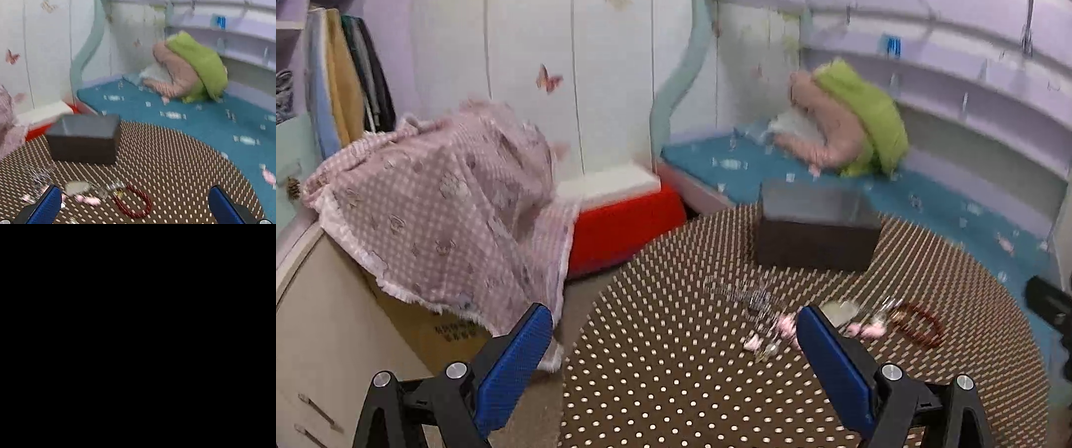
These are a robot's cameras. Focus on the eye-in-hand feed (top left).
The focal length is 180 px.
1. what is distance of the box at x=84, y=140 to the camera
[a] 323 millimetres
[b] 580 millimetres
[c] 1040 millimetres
[a] 323 millimetres
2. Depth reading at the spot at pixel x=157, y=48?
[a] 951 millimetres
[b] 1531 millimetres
[b] 1531 millimetres
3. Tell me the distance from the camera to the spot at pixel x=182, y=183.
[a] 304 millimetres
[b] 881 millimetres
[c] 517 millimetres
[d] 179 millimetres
[a] 304 millimetres
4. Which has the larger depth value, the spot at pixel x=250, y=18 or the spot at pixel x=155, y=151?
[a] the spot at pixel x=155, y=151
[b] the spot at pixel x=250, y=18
[b] the spot at pixel x=250, y=18
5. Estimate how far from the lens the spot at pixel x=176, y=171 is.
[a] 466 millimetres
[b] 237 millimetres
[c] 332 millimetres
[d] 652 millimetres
[c] 332 millimetres
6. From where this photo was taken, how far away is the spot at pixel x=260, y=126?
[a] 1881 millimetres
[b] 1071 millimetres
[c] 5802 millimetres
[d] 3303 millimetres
[b] 1071 millimetres
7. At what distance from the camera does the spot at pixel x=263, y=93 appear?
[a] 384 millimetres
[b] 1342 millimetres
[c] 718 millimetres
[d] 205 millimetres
[b] 1342 millimetres
